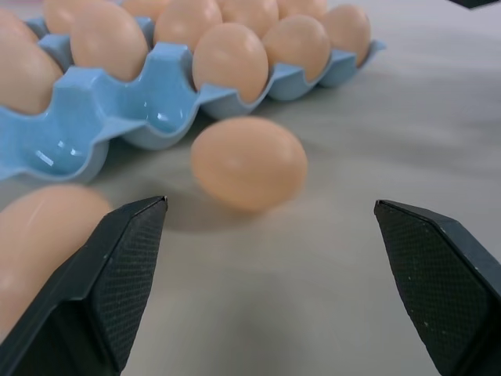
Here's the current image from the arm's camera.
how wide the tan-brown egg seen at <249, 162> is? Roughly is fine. around 0.05 m
